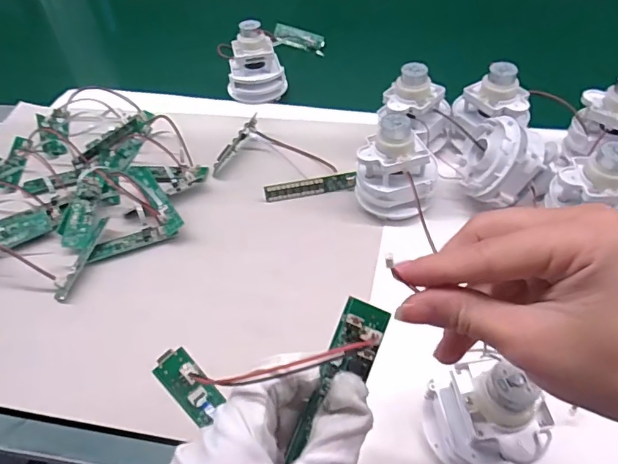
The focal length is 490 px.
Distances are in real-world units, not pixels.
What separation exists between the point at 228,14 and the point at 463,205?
86.9 centimetres

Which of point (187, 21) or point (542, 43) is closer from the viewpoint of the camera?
point (542, 43)

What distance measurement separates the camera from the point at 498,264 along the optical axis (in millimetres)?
174

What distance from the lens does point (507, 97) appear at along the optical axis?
1.442ft

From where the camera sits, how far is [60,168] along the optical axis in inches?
20.68

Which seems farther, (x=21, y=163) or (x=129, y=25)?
(x=129, y=25)

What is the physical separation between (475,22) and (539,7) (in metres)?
0.101

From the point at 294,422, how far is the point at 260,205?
27.3 cm

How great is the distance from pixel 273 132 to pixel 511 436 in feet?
1.206

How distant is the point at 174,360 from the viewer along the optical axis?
0.748ft

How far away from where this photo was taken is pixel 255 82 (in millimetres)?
569

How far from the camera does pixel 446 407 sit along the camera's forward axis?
0.920 feet

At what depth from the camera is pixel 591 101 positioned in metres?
0.436

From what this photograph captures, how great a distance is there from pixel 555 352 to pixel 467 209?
0.280 m

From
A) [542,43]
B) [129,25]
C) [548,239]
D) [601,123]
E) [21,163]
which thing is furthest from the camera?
[129,25]

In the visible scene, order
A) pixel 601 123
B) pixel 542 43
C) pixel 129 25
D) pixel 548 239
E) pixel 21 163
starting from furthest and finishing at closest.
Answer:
pixel 129 25 → pixel 542 43 → pixel 21 163 → pixel 601 123 → pixel 548 239

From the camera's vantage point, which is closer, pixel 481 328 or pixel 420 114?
pixel 481 328

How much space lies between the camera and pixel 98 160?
51.8cm

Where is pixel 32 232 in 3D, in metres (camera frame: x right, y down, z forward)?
(-0.251, 0.001, 0.442)

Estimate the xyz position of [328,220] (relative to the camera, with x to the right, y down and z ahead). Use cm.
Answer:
(1.8, -1.0, 44.5)

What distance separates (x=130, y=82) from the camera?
3.910 ft

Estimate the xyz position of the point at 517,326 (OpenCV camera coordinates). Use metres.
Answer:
(0.074, 0.034, 0.173)

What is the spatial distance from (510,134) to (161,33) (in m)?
0.980
